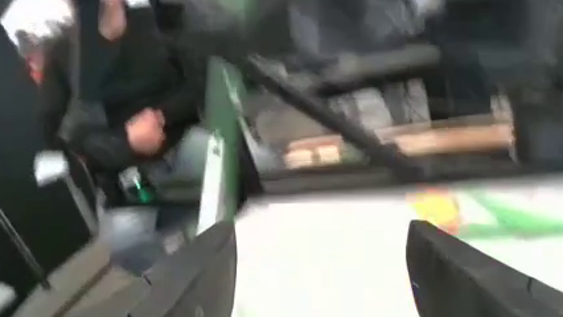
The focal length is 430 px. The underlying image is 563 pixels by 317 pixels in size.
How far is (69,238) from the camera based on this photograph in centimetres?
259.1

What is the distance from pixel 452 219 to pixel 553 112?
6.03 inches

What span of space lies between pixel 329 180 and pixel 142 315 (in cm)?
54.7

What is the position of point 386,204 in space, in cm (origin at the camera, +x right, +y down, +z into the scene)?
(12.7, 5.5, 51.6)

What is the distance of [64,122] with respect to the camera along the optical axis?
0.680 meters

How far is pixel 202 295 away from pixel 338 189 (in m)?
0.517

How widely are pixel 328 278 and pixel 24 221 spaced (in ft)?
8.033

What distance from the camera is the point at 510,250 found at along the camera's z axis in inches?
14.95

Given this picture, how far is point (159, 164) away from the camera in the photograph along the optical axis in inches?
29.10

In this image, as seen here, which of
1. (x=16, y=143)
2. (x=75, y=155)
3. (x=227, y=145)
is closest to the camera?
(x=227, y=145)

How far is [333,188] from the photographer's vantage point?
1.918 ft

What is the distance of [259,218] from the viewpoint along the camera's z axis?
58.0 centimetres

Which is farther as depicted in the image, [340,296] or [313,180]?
[313,180]

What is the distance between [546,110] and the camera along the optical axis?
1.420 ft

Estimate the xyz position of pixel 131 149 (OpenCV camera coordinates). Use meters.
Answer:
(-0.250, -0.014, 0.714)

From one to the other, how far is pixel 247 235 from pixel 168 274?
0.482 metres

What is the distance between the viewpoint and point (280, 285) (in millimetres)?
434

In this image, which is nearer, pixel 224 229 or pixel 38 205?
pixel 224 229

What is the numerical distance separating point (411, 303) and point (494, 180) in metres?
0.211

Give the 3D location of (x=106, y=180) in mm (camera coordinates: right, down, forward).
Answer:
(-290, 36, 707)

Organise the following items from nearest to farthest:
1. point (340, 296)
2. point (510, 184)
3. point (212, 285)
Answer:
point (212, 285) < point (340, 296) < point (510, 184)

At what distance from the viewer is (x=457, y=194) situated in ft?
1.594

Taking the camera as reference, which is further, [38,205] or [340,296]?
[38,205]
